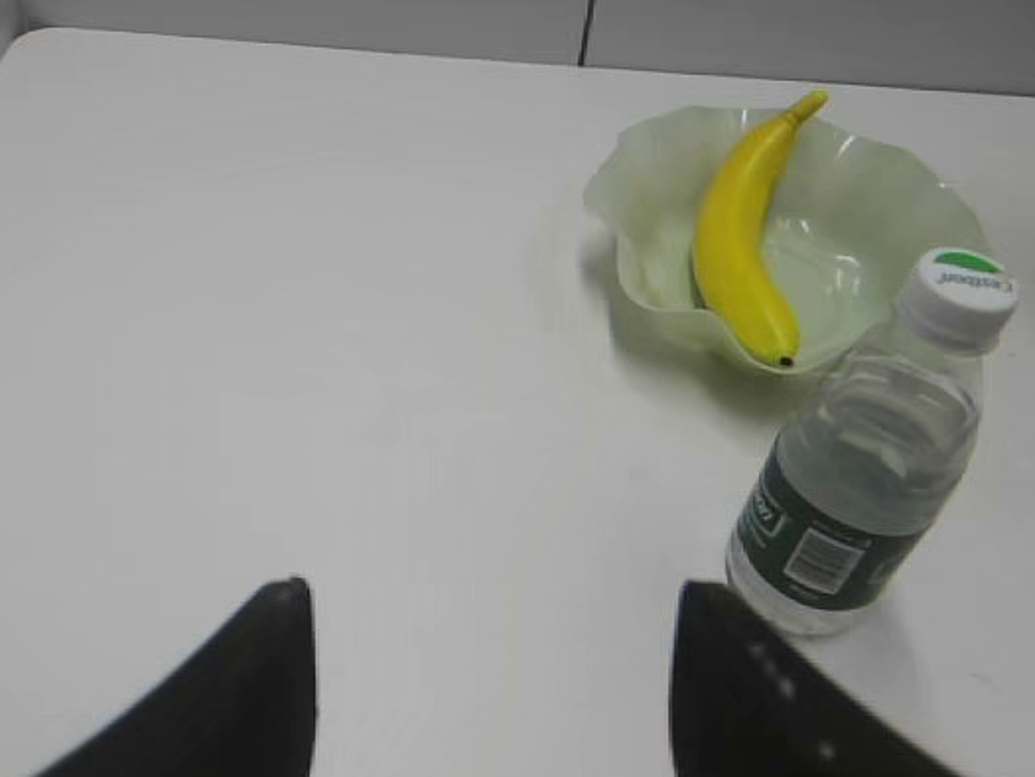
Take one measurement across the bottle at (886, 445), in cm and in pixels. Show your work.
Real span ≈ 5.5 cm
Edges: (819, 393), (951, 495)
Span in pixels = √((951 - 819)² + (495 - 393)²) = 167 px
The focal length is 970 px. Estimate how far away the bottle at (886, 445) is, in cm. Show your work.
Distance from the camera = focal length × real span / span in pixels = 970 × 5.5 / 167 = 31.9 cm
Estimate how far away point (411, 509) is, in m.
0.431
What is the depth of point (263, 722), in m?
0.095
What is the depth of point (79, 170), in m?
0.582
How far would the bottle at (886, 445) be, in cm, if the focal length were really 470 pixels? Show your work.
Distance from the camera = focal length × real span / span in pixels = 470 × 5.5 / 167 = 15.5 cm
